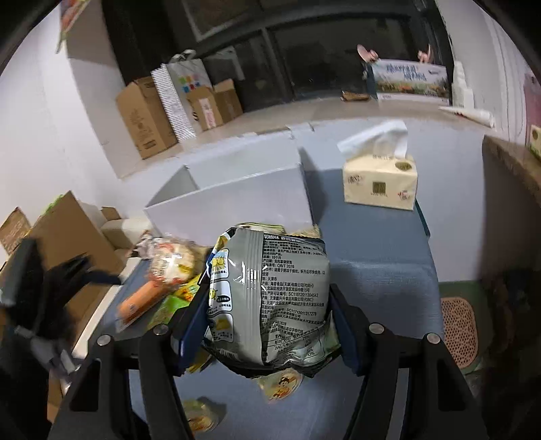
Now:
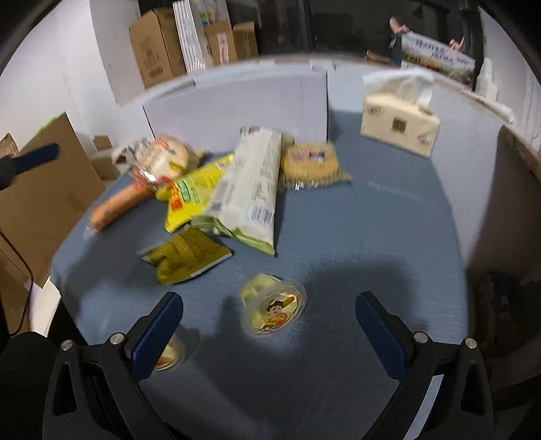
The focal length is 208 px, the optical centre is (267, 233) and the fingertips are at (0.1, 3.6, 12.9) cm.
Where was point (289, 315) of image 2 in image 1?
[291, 388]
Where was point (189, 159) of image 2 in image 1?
[195, 259]
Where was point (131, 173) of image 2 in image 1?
[148, 275]
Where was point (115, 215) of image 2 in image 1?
[141, 312]
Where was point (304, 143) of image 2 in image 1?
[292, 234]
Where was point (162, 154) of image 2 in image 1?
[171, 259]
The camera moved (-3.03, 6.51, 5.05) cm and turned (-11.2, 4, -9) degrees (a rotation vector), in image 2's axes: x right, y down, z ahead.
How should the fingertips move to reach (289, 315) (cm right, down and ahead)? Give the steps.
Same point in image 1: (291, 388)
Lens distortion: too large to triangulate
Depth by eye: about 13.7 cm
Right of the camera: about 1.6 cm
Down from the camera: about 5.7 cm
Offset = (right, down, depth) - fingertips = (1.6, 5.7, 13.7) - (0.1, 3.6, 12.9) = (1.5, 2.1, 0.8) cm
Between the fingers? no
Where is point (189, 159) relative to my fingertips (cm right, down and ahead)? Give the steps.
Same point in image 1: (195, 259)
Lens distortion: too large to triangulate
Depth by eye: about 26.8 cm
Right of the camera: about -11.1 cm
Down from the camera: about -10.5 cm
Offset = (right, down, depth) - fingertips = (-11.1, -10.5, 26.8) - (0.1, 3.6, 12.9) = (-11.2, -14.1, 13.9) cm
Between the fingers? no
